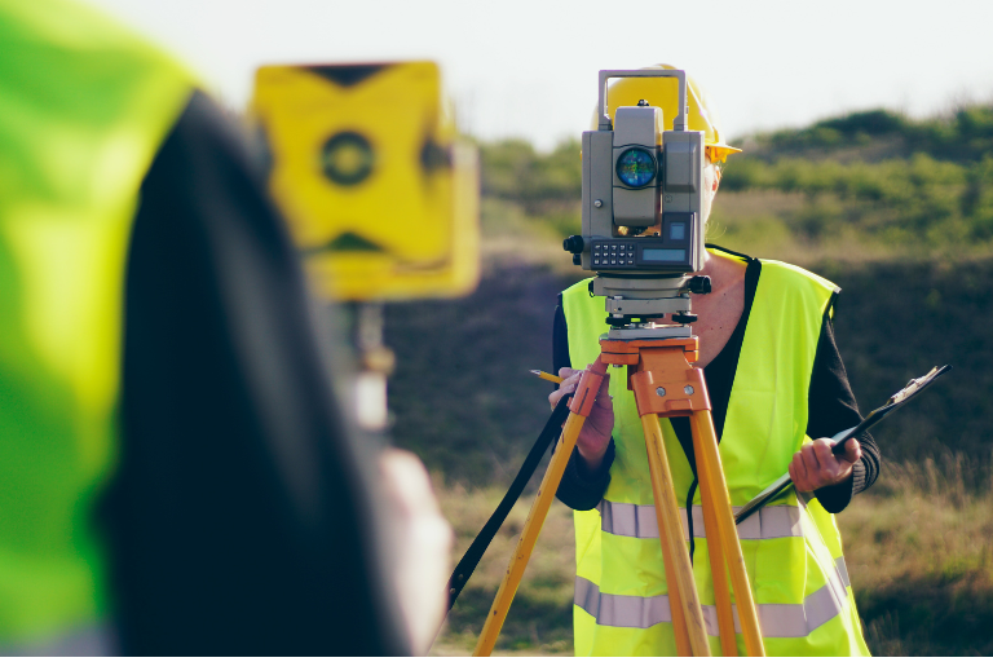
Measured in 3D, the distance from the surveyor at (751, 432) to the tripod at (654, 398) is 26 centimetres.
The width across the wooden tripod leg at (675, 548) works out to 3 centimetres.
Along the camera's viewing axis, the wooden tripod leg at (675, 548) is 168 centimetres out.
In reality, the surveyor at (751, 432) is 48 centimetres wide.
